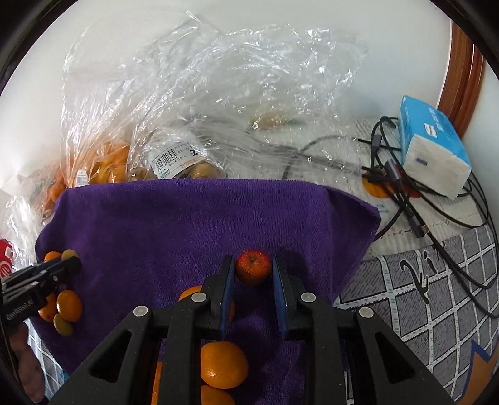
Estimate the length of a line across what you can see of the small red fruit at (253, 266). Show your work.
Physical size ≈ 2.3 cm
Opposite edges: (251, 250), (256, 284)
Size in the image = √((256 − 251)² + (284 − 250)²) = 34 px
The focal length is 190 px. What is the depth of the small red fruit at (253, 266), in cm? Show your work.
Distance = focal length × physical size ÷ size in the image = 190 × 2.3 ÷ 34 = 12.9 cm
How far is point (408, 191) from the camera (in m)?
0.154
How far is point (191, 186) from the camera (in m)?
0.143
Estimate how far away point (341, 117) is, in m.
0.175
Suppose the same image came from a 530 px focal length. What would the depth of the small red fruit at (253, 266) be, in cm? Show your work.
Distance = focal length × physical size ÷ size in the image = 530 × 2.3 ÷ 34 = 35.9 cm
